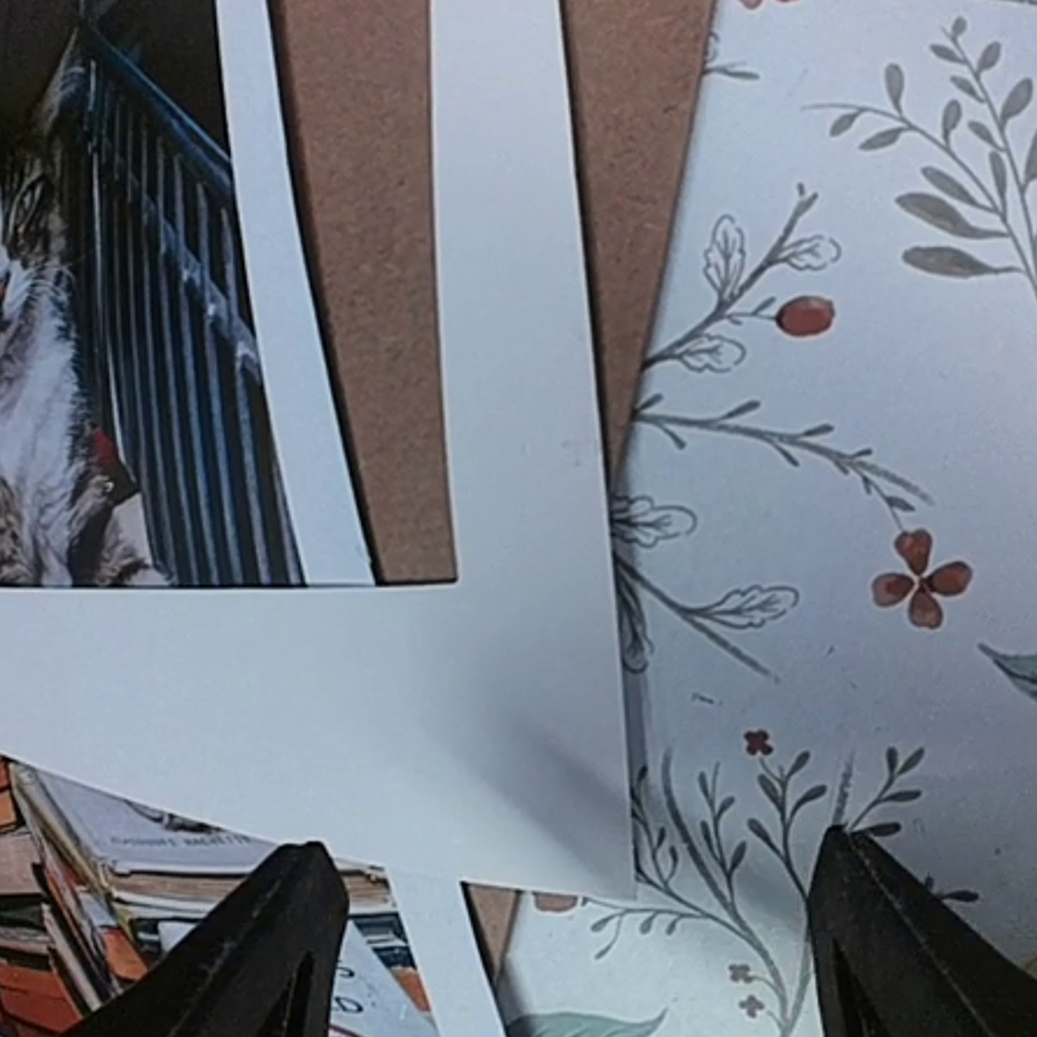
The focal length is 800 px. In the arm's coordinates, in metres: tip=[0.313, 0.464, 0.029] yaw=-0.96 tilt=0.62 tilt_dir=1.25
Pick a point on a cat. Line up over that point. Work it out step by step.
Cat: at (26, 481)
Where the gripper would land: (618, 835)
Error right in the picture: about -0.160 m
Error up in the picture: about 0.059 m
Picture right, in the arm's axes = (cos(yaw), sin(yaw)) = (cos(-0.96), sin(-0.96)) = (0.574, -0.819)
Picture up, in the arm's axes = (-sin(yaw), cos(yaw)) = (0.819, 0.574)
Move = error right * picture right + error up * picture up = -0.160 * (0.574, -0.819) + 0.059 * (0.819, 0.574) = (-0.044, 0.165) m
Target = tip + move = (0.313, 0.464) + (-0.044, 0.165) = (0.269, 0.629) m
Distance to move = sqrt((-0.044)^2 + 0.165^2) = 0.171 m
Already lined up (within 0.02 m)? 0.171 >= 0.02, so no
